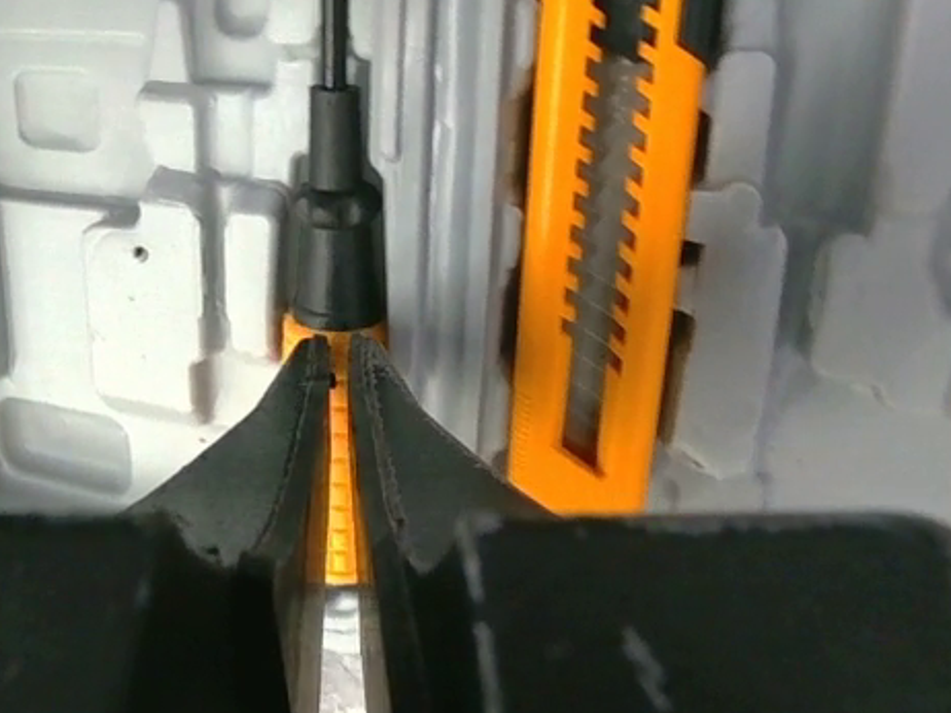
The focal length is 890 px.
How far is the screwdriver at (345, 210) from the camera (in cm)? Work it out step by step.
Actual size ≈ 1.5 cm
Edges: (291, 207), (379, 213)
Size in pixels = √((379 - 291)² + (213 - 207)²) = 88 px
Distance from the camera = focal length · actual size / size in pixels = 890 · 1.5 / 88 = 15.2 cm
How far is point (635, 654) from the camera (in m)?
0.031
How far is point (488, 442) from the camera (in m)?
0.156
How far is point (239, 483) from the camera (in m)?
0.085
